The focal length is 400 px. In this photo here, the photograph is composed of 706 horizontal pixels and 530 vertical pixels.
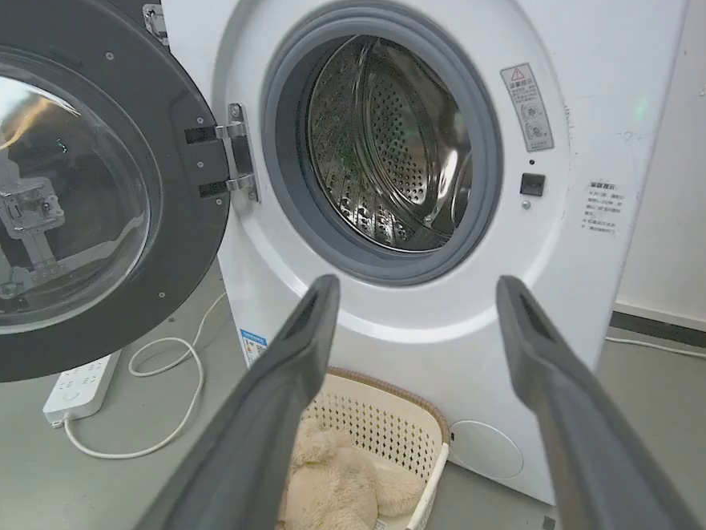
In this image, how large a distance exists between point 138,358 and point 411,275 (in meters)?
0.76

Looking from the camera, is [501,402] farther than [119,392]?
No

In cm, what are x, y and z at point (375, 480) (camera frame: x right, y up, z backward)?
(3.1, -30.1, -54.9)

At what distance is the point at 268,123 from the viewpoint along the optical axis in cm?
54.9

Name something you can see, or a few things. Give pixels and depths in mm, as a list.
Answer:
- white washing machine (601, 123): 304 mm

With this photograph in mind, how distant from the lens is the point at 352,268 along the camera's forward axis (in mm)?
576

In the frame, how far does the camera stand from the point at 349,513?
492mm

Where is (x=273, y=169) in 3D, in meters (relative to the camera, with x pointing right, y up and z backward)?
(-0.111, 0.137, -0.580)

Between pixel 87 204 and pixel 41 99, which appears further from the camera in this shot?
pixel 87 204

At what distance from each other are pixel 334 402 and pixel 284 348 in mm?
603

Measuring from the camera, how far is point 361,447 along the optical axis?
0.66 metres

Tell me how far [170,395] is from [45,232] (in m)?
0.48

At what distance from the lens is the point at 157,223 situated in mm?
548

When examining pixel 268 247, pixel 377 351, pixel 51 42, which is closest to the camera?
pixel 51 42

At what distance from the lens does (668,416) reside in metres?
0.66

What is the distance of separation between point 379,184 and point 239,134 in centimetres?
33.5

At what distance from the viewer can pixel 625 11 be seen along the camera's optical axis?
26.5cm

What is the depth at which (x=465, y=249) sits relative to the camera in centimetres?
44.9
